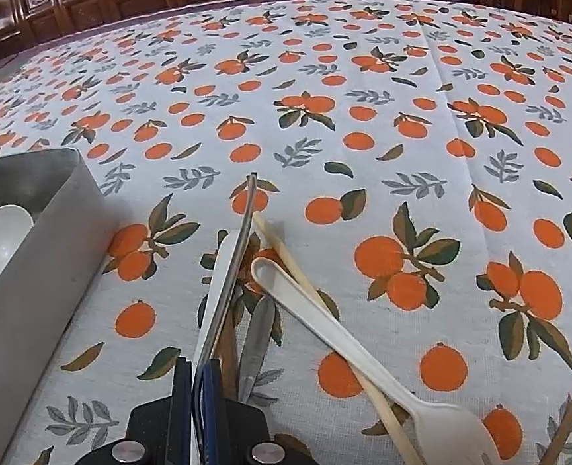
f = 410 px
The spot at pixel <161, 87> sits 38.2 cm from the camera.
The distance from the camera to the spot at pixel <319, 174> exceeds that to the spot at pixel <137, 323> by 6.3 cm.
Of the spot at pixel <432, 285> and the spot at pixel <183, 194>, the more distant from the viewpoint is the spot at pixel <183, 194>.
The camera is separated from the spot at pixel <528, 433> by 12.7 cm.
